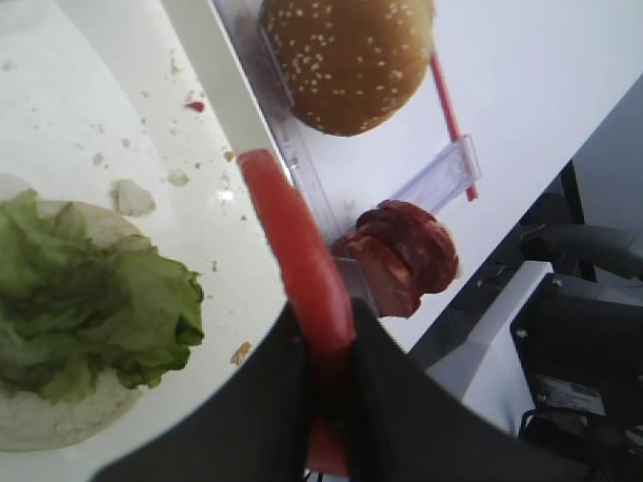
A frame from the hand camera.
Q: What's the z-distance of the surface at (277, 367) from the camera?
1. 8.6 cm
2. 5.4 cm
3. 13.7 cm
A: 1
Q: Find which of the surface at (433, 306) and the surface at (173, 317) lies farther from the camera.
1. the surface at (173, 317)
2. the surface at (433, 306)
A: 2
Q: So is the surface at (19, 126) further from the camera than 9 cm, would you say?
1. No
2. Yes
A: 2
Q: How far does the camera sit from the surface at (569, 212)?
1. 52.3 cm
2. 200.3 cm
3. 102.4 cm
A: 2
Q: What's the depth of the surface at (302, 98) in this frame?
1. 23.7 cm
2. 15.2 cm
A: 1
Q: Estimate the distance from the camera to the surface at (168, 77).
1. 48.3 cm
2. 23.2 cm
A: 2
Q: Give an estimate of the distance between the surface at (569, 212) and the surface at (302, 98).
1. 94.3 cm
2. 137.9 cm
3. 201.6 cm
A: 3
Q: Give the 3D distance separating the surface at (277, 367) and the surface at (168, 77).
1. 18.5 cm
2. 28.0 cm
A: 1
